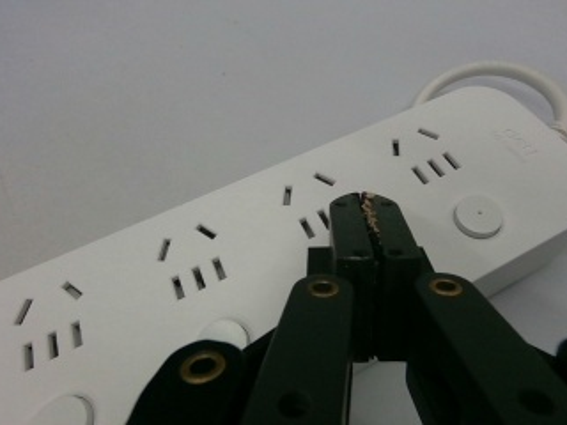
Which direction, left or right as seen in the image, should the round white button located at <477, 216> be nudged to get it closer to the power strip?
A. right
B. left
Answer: B. left
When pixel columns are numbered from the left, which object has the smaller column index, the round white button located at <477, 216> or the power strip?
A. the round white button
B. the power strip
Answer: B. the power strip
